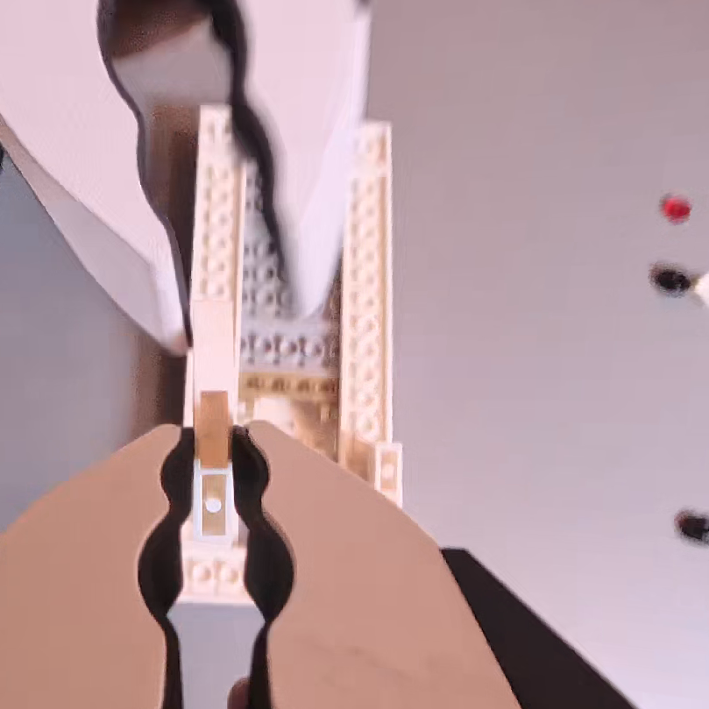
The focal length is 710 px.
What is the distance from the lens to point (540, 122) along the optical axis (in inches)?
11.74

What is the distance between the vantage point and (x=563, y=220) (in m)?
0.286

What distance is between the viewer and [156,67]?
26.2 centimetres

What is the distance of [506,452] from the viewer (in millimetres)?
248

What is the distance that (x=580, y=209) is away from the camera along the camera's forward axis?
0.949 feet

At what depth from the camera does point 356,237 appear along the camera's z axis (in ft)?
0.833
